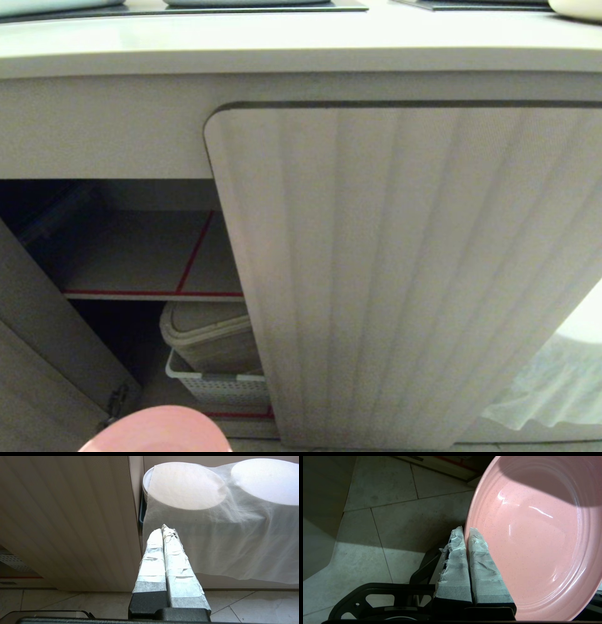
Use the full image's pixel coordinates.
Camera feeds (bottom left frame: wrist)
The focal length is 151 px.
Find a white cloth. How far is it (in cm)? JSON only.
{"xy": [210, 537], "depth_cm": 39.6}
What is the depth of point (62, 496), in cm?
30.3
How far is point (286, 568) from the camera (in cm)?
49.7
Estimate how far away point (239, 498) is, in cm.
39.6
